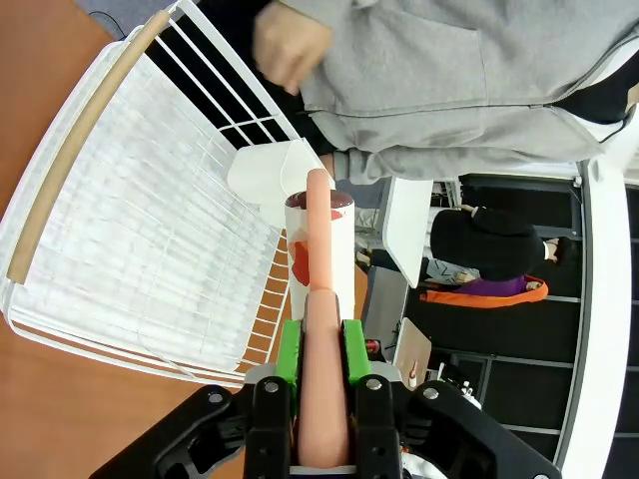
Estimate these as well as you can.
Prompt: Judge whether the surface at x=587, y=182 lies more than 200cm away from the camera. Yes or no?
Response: yes

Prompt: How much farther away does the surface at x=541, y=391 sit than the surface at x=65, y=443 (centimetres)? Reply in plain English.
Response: Something like 328.6cm.

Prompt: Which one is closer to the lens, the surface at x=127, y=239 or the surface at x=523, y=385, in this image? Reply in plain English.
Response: The surface at x=127, y=239 is the nearer one.

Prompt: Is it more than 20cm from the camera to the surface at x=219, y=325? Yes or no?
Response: yes

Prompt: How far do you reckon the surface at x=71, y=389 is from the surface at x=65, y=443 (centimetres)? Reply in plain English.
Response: About 7.0cm apart.

